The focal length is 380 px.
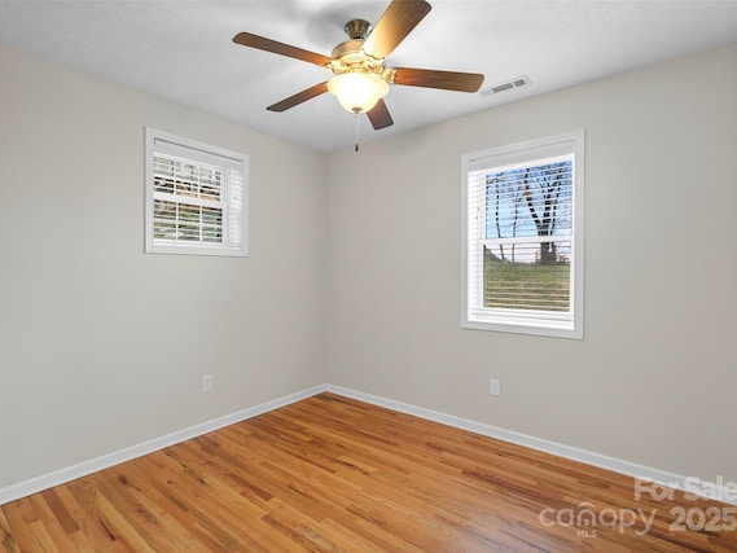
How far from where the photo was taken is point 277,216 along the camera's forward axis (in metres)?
3.81

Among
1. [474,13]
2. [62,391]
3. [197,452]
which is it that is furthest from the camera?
[197,452]

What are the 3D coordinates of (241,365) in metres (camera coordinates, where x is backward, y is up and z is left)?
(-3.49, -0.83, 1.18)

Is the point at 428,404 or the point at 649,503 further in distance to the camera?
the point at 428,404

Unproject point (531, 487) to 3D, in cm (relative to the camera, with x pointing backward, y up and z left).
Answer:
(-242, -131, -101)

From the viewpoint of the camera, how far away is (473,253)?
11.0ft

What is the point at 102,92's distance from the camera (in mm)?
2556

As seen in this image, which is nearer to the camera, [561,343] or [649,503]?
[649,503]

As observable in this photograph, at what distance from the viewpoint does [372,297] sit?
396cm

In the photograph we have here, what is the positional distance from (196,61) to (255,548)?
9.21 feet

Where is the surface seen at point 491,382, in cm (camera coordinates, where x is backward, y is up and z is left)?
(-319, -87, -101)

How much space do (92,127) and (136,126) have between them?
0.30 meters

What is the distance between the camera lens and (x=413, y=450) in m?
2.91

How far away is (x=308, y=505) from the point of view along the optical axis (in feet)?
7.18

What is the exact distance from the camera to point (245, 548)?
184 cm

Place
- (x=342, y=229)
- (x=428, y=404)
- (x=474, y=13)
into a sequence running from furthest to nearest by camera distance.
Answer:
(x=342, y=229) > (x=428, y=404) > (x=474, y=13)

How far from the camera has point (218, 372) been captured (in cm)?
330

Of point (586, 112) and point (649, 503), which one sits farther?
point (586, 112)

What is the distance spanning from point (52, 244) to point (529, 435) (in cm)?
361

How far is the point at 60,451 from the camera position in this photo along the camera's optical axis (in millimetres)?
2372

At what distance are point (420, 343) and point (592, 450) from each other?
59.3 inches

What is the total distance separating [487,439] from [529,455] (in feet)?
1.12

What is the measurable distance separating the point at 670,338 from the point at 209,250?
340 centimetres
